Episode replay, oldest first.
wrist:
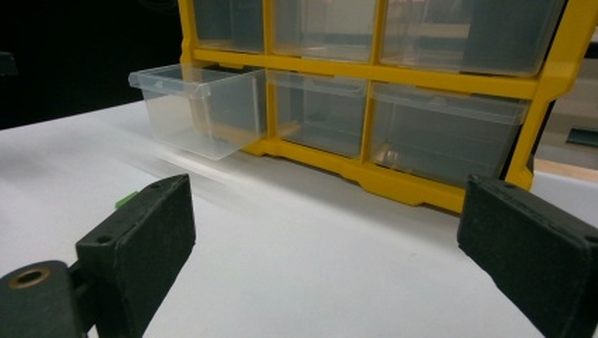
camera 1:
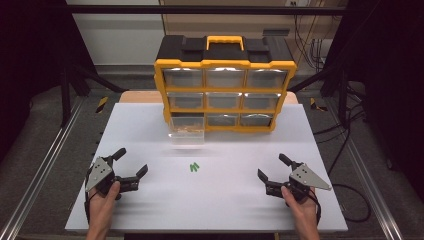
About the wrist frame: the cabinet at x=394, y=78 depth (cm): 25.4
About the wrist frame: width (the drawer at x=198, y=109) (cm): 13.4
